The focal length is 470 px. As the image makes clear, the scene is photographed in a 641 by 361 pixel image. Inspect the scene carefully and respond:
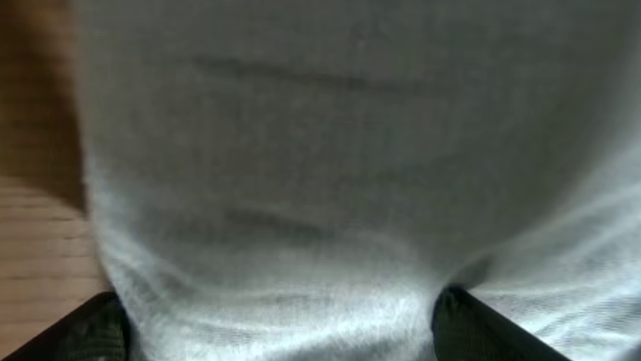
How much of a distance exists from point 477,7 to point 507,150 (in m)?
0.035

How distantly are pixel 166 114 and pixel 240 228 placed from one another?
0.101 ft

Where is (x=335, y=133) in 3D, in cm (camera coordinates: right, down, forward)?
(0.3, -1.0, 9.8)

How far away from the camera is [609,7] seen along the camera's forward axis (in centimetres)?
9.8

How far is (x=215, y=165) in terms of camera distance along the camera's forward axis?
9.6 centimetres

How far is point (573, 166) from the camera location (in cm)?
11.9

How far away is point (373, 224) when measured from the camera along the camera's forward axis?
112 millimetres

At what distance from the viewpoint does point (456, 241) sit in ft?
0.398

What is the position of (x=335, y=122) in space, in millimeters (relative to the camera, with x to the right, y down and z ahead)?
(3, -12, 96)

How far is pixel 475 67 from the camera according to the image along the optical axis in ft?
0.322

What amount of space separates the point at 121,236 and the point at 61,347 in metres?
0.035

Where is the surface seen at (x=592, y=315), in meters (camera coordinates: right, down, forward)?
(0.083, 0.041, 0.153)

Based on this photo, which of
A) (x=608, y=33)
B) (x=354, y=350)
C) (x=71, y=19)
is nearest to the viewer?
(x=71, y=19)

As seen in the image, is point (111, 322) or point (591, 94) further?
point (591, 94)

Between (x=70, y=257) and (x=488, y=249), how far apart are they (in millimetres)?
103

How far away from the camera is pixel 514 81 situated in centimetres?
10.2

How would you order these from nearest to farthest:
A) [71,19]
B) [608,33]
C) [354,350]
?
1. [71,19]
2. [608,33]
3. [354,350]

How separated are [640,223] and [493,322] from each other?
3.29 inches

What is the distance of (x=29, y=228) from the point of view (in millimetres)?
98

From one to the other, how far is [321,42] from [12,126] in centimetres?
6.1

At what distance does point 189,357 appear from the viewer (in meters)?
0.116

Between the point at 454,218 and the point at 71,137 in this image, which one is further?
the point at 454,218

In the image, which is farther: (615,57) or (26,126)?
(615,57)
